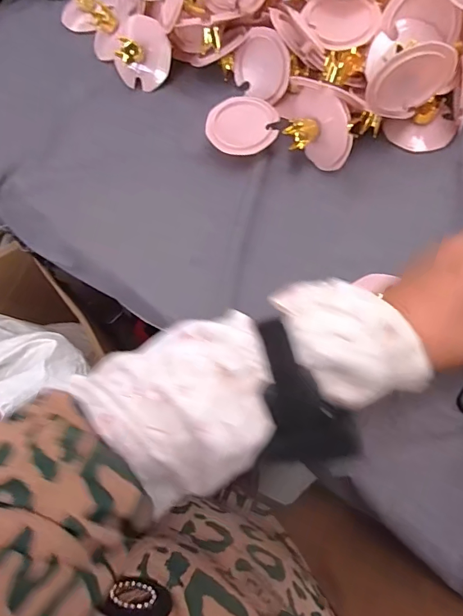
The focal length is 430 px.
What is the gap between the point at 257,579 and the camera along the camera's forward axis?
0.34 meters

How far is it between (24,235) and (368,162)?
395 millimetres

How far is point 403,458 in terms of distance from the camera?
35.3 cm

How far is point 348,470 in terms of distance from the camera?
1.142 feet

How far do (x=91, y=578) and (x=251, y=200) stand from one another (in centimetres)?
34.7

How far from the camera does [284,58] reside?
17.88 inches

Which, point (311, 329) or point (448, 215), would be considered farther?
point (448, 215)

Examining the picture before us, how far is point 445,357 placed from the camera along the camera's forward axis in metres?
0.26

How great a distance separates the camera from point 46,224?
471mm

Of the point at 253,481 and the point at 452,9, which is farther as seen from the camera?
the point at 253,481

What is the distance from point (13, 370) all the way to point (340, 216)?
0.39 metres

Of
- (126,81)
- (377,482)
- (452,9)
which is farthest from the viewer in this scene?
(126,81)

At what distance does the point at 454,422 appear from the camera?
0.36 m

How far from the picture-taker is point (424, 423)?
0.36 m

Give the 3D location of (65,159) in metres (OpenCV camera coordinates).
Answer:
(-0.182, -0.164, 0.470)

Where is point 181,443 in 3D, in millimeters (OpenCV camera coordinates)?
(-31, 82, 260)

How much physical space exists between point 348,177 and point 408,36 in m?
0.14

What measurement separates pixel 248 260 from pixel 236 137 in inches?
5.34

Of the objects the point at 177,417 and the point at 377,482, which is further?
the point at 377,482

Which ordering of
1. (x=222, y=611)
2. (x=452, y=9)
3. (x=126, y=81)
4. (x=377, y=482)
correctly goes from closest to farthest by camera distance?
(x=222, y=611)
(x=377, y=482)
(x=452, y=9)
(x=126, y=81)

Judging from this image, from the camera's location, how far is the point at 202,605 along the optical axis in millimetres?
225

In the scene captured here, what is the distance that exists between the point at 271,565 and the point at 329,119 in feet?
1.32

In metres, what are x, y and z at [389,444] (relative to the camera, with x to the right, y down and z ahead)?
(0.131, 0.114, 0.356)
